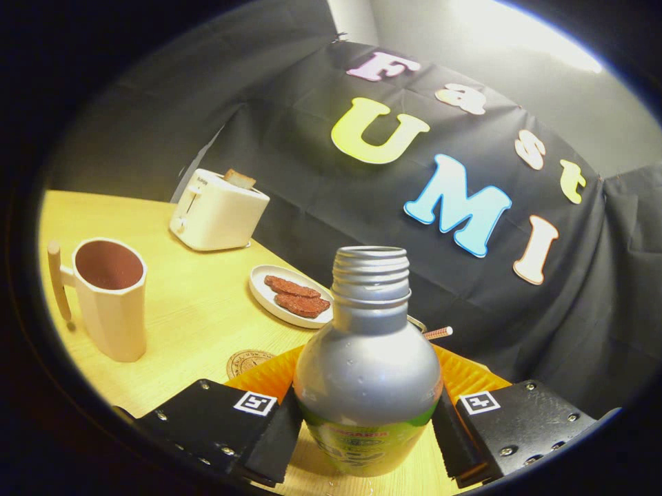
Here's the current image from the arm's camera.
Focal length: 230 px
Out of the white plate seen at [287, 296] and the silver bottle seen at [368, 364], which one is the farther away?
white plate
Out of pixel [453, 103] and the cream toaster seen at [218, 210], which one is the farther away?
pixel [453, 103]
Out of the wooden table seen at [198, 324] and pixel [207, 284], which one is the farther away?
pixel [207, 284]
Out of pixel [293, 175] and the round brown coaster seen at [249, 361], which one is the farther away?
pixel [293, 175]
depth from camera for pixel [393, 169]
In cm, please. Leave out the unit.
68.9
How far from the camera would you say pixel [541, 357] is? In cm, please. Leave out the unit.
45.8
